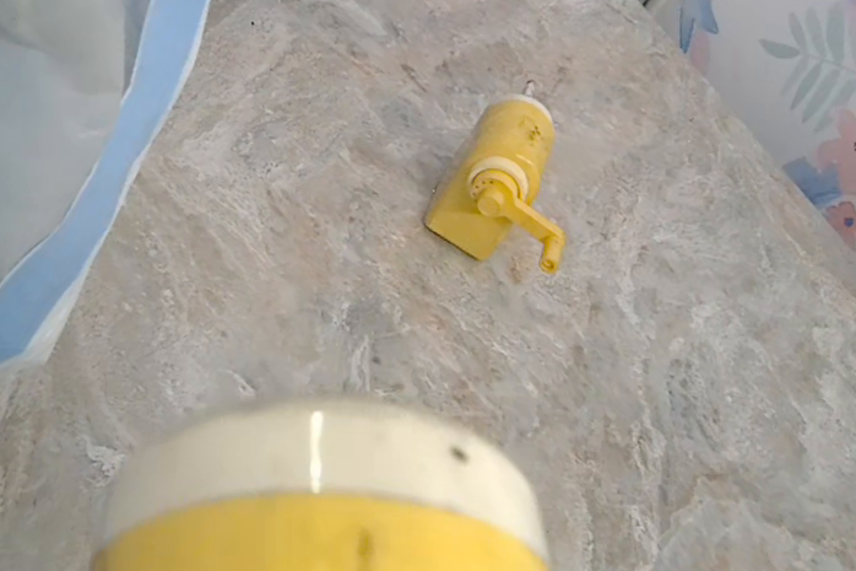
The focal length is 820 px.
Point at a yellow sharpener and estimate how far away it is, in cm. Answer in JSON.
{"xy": [485, 197], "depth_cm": 47.9}
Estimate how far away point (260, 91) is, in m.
0.565
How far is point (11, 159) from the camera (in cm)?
19.7
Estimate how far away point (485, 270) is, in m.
0.534
